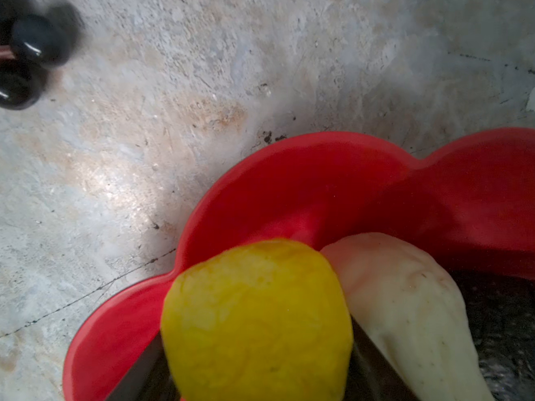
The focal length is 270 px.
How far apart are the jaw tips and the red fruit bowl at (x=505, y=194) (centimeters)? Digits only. 11.1
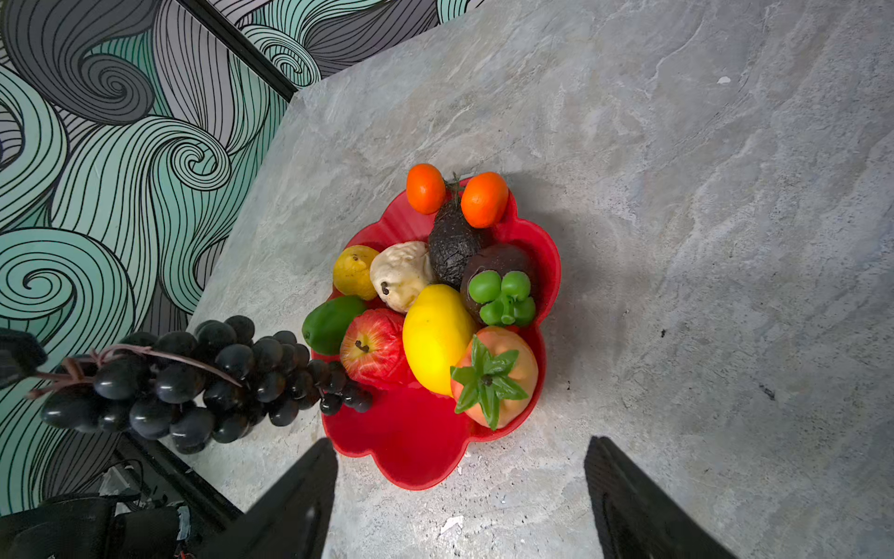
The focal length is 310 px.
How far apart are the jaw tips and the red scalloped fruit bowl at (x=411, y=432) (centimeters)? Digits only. 19.1
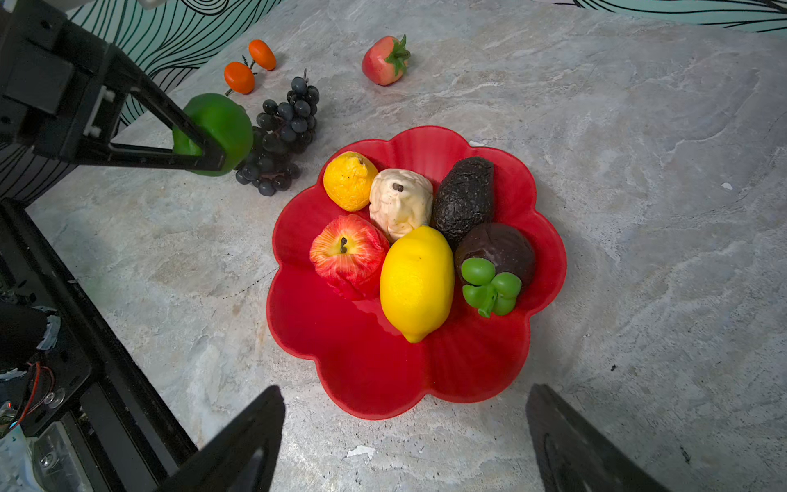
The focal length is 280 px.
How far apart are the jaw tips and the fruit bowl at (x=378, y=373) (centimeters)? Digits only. 13.1
